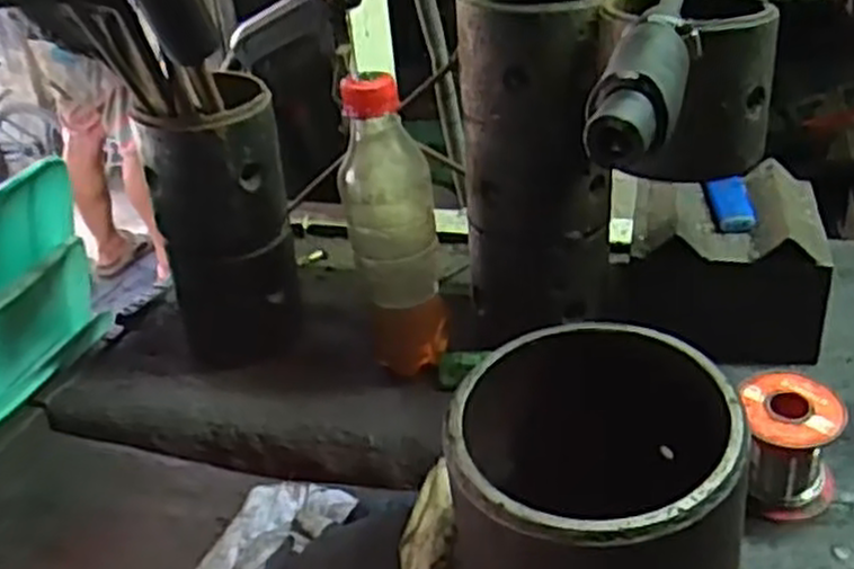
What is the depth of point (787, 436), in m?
0.409
